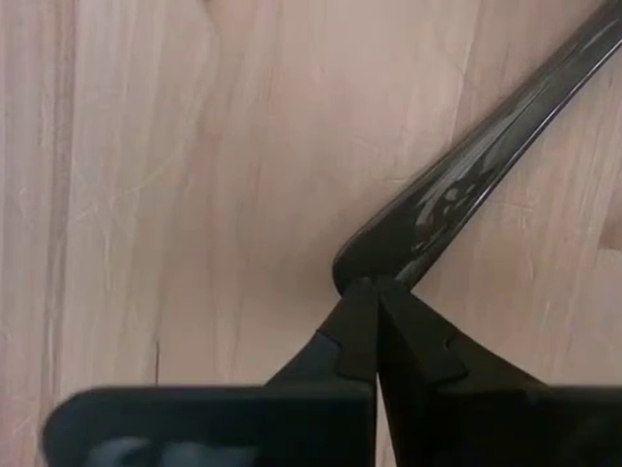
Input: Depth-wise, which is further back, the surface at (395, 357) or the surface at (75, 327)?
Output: The surface at (75, 327)
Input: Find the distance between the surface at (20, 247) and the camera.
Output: 3.8 in
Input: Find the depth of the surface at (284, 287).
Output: 4.0 in
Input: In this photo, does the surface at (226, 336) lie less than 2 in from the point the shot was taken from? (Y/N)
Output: N
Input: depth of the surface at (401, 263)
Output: 3.9 in
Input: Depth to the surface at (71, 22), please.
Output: 3.4 in
